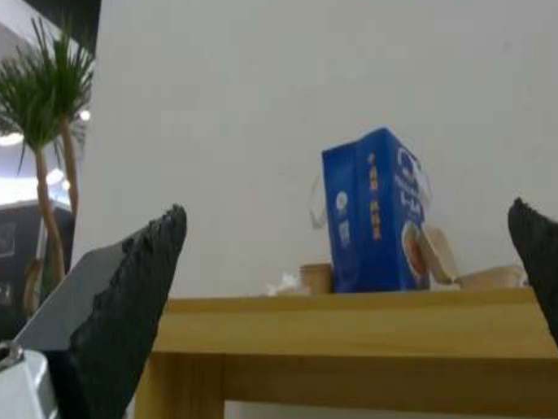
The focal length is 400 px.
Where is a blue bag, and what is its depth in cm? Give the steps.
Position in the image: (370, 173)
Edge pixels: (327, 215), (422, 207)
Size in the image = √((422 − 327)² + (215 − 207)²) = 95 px
True size ≈ 25.6 cm
Distance = focal length × true size ÷ size in the image = 400 × 25.6 ÷ 95 = 107.8 cm
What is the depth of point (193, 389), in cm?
119.9
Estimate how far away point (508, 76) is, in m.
1.305
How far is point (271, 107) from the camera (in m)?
1.601
